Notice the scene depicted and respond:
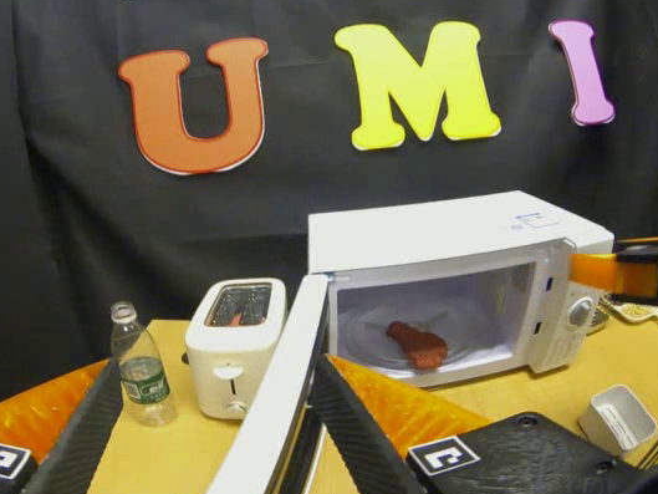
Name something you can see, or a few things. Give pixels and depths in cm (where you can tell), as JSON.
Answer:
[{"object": "small white container", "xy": [617, 418]}, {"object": "water bottle", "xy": [142, 367]}, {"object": "toaster", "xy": [238, 344], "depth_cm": 44.3}, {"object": "door", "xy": [261, 433], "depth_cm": 20.9}]

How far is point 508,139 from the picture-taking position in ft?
2.65

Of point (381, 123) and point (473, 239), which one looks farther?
point (381, 123)

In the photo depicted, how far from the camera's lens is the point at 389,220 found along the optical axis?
23.01 inches

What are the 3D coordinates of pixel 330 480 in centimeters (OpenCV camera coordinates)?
(2.4, 31.4, 39.7)

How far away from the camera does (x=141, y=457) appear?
40.9 cm

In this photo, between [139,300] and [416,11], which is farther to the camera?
[139,300]

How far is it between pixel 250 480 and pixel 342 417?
9.3cm

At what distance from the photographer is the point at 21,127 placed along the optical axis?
592mm

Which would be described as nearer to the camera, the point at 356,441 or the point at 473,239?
the point at 356,441

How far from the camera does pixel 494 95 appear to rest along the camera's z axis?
77.9cm

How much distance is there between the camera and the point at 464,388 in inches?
21.10

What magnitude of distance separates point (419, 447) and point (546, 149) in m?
0.92

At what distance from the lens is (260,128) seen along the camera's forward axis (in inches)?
28.64

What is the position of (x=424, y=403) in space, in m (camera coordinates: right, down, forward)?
(0.034, 0.058, 0.120)

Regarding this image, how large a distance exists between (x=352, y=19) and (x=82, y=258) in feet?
2.70

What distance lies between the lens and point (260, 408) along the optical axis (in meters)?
0.23

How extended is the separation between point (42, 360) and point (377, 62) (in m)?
1.03
